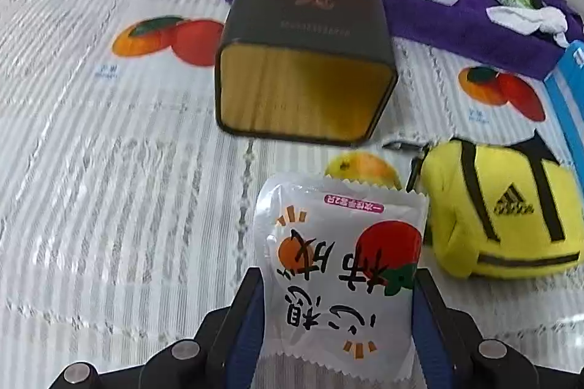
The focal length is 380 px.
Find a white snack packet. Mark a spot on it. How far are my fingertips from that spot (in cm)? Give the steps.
Where the fingertips would meet: at (336, 280), depth ≈ 13.1 cm
White snack packet: at (339, 254), depth ≈ 11.2 cm
Ahead = object depth - fingertip depth = 11.2 - 13.1 = -1.9 cm
Right of the fingertips ≈ 0.1 cm
Down from the fingertips ≈ -1.3 cm
Distance = √(ahead² + right² + down²) = √((-1.9)² + 0.1² + (-1.3)²) = 2.3 cm
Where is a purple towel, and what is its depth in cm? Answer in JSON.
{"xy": [466, 13], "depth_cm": 25.3}
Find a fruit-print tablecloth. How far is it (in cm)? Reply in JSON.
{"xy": [69, 154], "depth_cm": 16.1}
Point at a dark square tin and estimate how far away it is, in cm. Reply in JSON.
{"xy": [304, 43], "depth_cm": 14.8}
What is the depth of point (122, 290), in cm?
13.5
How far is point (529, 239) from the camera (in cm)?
17.5
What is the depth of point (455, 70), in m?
0.267
